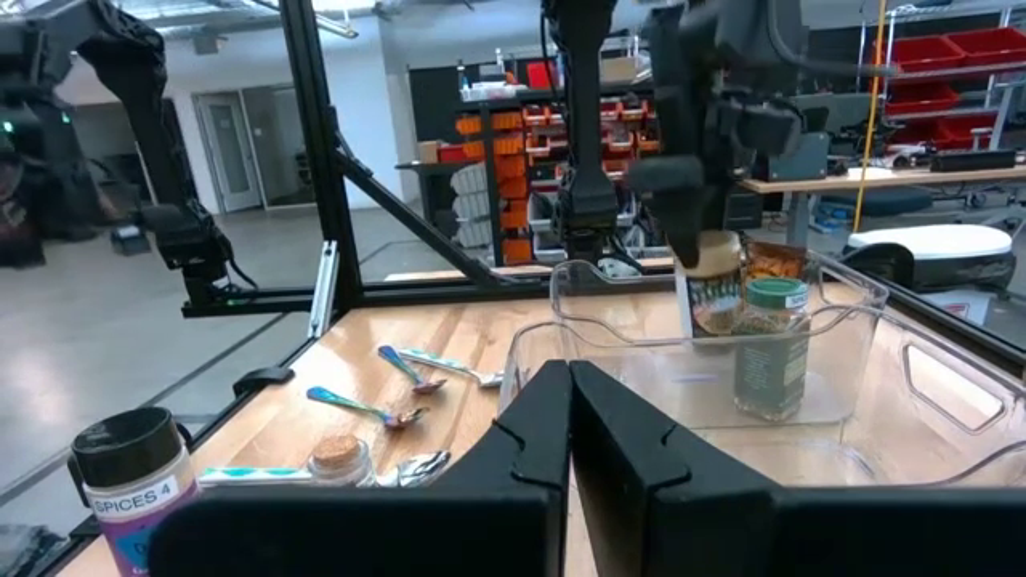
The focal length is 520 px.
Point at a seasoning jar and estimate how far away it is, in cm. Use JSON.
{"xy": [775, 314], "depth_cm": 38.8}
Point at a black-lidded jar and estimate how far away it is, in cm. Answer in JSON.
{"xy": [130, 451], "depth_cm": 26.6}
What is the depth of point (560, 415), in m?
0.078
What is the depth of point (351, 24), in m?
4.567
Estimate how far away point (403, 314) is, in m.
0.751
